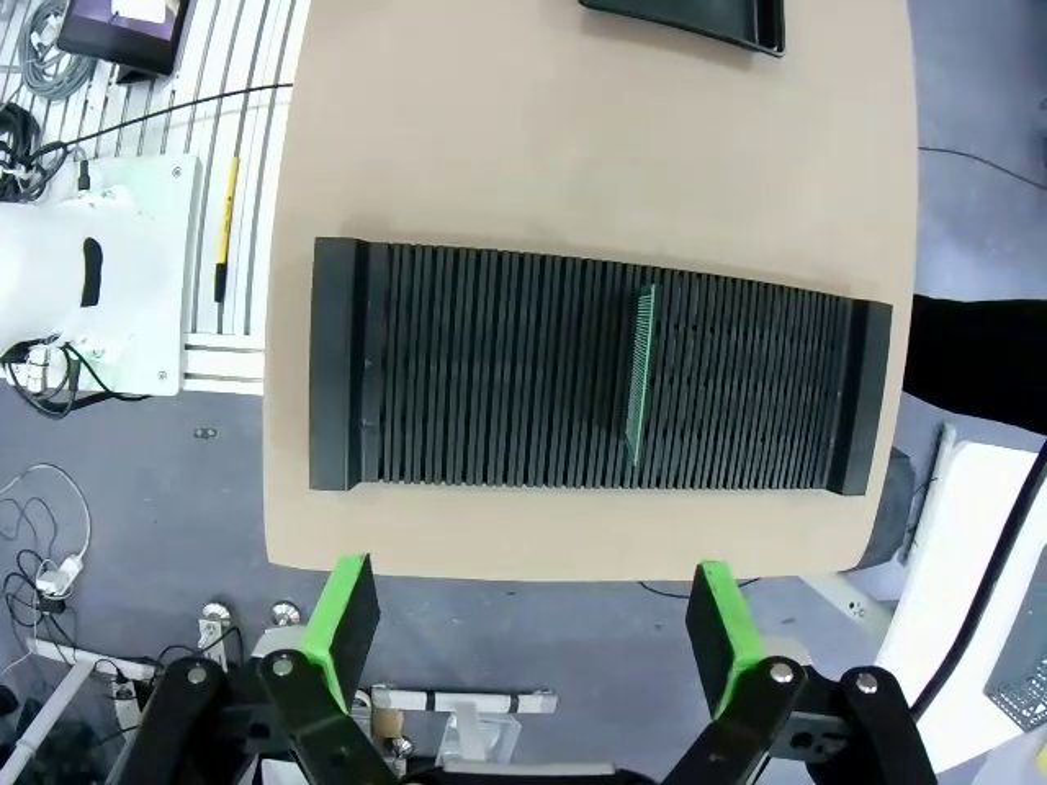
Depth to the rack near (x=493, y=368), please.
43.2cm
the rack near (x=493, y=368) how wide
17.8cm
